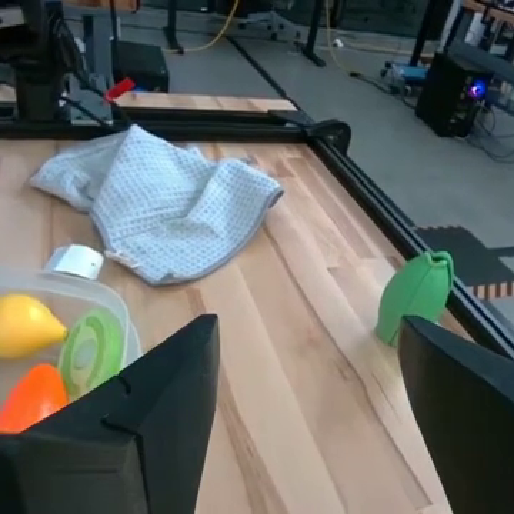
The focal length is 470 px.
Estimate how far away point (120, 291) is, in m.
0.40
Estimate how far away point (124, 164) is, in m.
0.48
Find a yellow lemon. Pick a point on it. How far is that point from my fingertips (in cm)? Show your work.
Where the fingertips would meet: at (323, 335), depth ≈ 10.9 cm
Yellow lemon: at (14, 327), depth ≈ 29.9 cm
Ahead = object depth − fingertip depth = 29.9 − 10.9 = 19.0 cm
Right of the fingertips ≈ -18.0 cm
Down from the fingertips ≈ 2.8 cm
Straight-line distance = √(ahead² + right² + down²) = √(19.0² + (-18.0)² + 2.8²) = 26.3 cm
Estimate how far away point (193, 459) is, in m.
0.08
